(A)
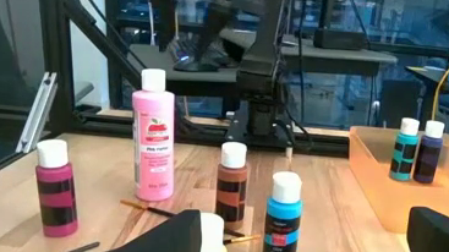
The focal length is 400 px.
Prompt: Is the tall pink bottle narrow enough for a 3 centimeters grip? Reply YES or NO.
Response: NO

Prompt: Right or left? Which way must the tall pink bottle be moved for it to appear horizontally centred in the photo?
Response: right

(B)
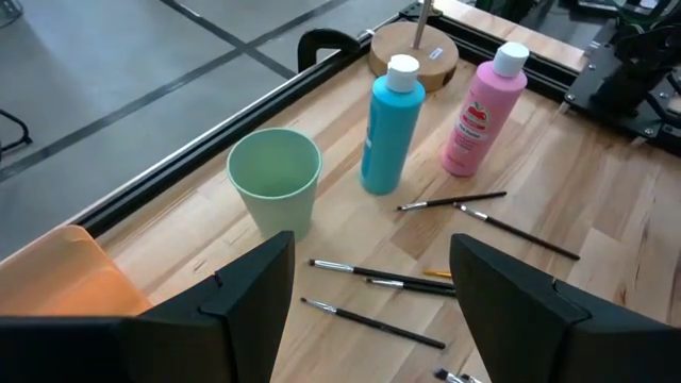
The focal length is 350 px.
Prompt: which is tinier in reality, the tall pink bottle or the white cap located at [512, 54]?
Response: the white cap

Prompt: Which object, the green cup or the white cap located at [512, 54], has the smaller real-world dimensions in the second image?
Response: the white cap

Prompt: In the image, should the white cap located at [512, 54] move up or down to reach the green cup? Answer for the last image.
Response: down

